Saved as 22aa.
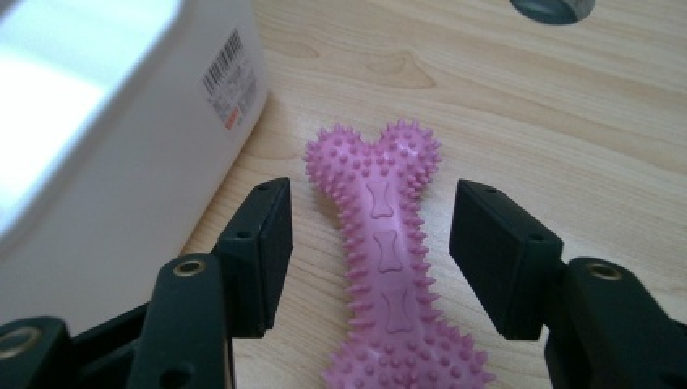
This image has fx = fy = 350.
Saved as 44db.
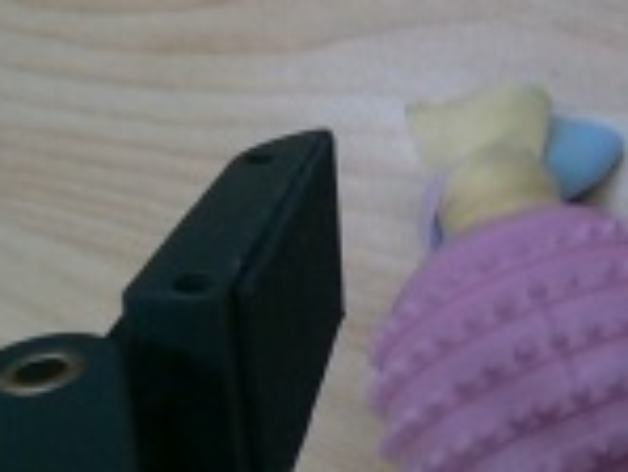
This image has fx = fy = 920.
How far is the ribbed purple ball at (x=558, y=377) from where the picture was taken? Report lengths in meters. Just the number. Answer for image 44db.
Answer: 0.121
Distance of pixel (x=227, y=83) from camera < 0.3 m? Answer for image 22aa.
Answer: Yes
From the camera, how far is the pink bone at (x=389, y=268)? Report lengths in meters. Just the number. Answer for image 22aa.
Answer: 0.110
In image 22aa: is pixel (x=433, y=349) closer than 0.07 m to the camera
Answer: No
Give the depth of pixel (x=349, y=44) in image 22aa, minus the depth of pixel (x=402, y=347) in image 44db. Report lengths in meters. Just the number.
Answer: 0.084
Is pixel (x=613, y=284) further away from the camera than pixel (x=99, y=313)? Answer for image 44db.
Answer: No
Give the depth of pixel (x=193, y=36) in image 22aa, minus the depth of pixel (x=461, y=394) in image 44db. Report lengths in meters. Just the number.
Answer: -0.021
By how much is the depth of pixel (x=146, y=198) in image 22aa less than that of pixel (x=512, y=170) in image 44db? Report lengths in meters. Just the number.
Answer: 0.046
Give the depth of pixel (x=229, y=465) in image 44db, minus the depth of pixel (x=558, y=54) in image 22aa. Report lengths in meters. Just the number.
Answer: -0.117
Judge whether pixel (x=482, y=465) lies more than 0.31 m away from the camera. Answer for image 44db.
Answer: No
